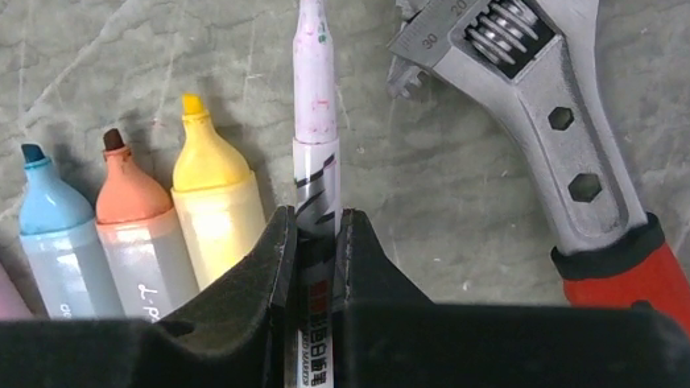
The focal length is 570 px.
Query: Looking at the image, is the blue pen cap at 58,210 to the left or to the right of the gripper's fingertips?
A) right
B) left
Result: B)
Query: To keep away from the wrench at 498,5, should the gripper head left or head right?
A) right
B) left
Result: B)
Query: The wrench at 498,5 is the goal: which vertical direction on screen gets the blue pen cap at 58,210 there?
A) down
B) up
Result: B)
